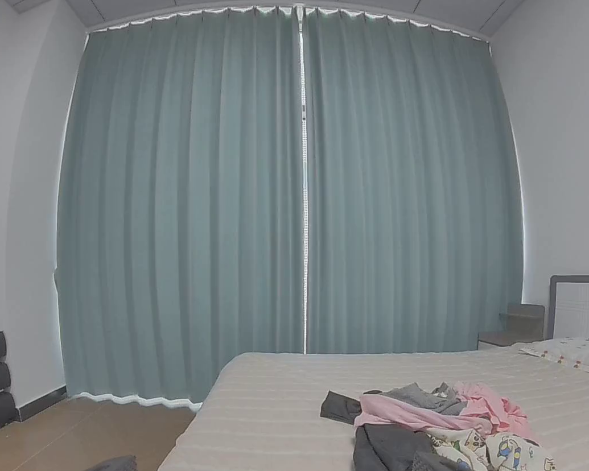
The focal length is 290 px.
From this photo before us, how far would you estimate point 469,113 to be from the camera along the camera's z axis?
2062mm

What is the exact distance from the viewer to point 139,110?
189.7 cm

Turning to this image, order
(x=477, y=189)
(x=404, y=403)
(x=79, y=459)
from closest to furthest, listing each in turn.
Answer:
1. (x=404, y=403)
2. (x=79, y=459)
3. (x=477, y=189)

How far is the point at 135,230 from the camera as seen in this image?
1760 millimetres

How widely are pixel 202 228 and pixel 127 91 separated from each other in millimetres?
1214

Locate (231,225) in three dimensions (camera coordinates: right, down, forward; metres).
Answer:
(-0.377, -0.067, 1.787)

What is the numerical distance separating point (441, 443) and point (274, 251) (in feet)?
4.666

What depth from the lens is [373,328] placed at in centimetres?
173.3

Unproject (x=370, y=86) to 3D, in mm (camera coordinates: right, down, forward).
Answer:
(530, -1062, 2026)

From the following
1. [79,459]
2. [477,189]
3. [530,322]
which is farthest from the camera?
[477,189]

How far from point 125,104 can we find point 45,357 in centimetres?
182.5

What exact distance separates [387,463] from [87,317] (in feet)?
6.582

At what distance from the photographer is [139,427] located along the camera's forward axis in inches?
50.35

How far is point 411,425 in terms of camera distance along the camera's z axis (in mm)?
477

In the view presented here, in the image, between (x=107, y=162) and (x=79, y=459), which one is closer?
(x=79, y=459)

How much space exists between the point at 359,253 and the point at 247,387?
113.4cm

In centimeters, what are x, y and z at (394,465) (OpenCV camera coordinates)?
(16.9, 35.1, 36.2)

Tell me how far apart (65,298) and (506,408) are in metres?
2.356

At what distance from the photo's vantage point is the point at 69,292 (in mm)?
1657

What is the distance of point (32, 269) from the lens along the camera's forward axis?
57.03 inches

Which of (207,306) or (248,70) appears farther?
(248,70)

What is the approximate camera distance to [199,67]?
1.973 metres

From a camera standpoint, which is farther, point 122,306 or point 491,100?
point 491,100
